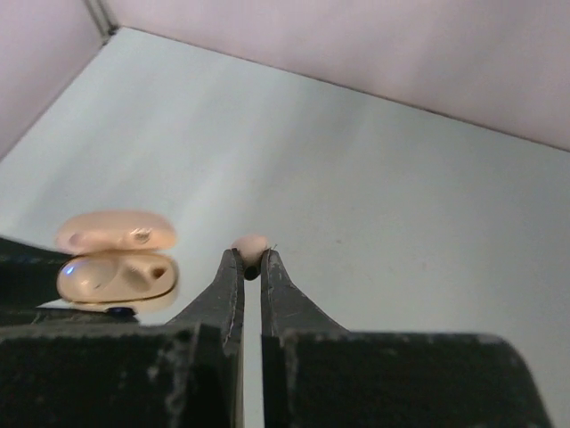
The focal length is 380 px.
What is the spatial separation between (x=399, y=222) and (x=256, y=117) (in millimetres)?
262

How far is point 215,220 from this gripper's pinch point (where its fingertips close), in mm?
367

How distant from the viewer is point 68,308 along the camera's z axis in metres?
0.161

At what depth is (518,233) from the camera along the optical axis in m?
0.489

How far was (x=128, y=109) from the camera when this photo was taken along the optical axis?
0.605 m

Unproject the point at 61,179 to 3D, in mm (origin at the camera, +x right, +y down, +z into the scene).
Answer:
(-335, -51, 546)

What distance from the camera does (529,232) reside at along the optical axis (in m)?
0.489

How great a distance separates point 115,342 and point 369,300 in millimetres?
444

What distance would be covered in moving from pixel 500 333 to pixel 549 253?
0.122m

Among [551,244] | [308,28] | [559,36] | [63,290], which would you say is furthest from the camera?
[308,28]

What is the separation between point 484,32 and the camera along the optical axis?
46.8 cm

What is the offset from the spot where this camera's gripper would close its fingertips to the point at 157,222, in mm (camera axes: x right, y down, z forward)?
(-45, -14, 17)

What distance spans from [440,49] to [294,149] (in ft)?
0.742

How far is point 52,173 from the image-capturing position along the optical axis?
21.74 inches

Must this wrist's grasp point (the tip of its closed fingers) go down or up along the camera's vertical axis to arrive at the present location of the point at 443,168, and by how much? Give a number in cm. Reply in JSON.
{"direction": "up", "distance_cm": 8.0}

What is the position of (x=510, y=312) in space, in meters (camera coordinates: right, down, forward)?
(0.251, 0.110, 0.444)

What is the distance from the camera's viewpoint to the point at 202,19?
2.041ft

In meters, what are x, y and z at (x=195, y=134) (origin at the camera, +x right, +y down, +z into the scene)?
(-0.137, -0.121, 0.576)

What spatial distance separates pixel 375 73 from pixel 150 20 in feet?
1.358

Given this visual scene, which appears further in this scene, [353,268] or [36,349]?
[353,268]

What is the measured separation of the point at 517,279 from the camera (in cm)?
46.2

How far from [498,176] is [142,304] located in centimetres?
50.9

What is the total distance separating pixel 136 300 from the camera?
6.39 inches

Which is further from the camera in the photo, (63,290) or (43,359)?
(63,290)

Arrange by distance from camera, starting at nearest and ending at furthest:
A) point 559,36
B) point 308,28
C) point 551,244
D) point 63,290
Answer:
point 63,290 < point 559,36 < point 551,244 < point 308,28

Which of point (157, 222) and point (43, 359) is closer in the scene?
point (43, 359)

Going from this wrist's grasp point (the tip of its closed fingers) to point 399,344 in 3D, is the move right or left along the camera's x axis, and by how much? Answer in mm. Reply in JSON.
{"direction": "right", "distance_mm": 22}
